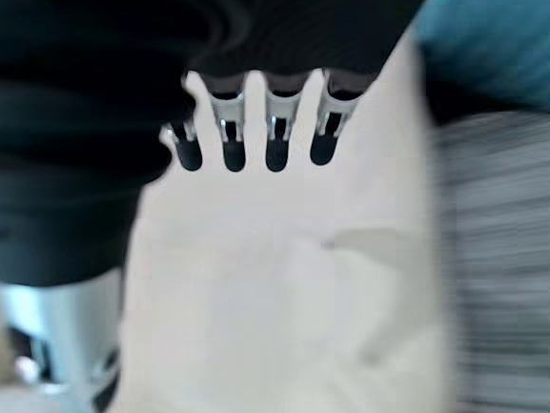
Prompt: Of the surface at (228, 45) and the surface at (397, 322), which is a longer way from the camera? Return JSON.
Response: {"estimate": "surface at (397, 322)"}

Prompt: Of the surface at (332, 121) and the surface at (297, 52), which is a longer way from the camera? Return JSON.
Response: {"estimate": "surface at (332, 121)"}

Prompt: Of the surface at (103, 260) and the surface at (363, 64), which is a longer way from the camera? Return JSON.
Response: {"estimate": "surface at (103, 260)"}

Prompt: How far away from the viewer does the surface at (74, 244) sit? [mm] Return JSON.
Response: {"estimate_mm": 93}

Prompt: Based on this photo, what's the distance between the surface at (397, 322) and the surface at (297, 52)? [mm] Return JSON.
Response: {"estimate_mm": 321}

